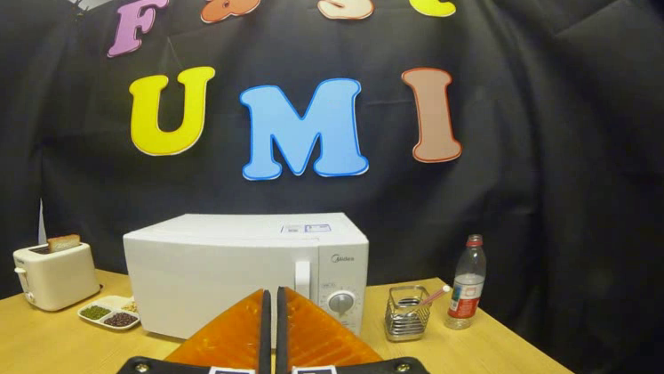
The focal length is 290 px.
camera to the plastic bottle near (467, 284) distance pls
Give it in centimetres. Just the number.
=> 45.2
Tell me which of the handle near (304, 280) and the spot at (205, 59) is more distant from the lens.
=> spot at (205, 59)
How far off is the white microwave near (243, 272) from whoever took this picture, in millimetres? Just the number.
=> 393
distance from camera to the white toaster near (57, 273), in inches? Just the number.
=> 15.9
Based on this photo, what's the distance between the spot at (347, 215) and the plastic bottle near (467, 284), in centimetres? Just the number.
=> 37.5
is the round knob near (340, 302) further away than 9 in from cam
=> yes
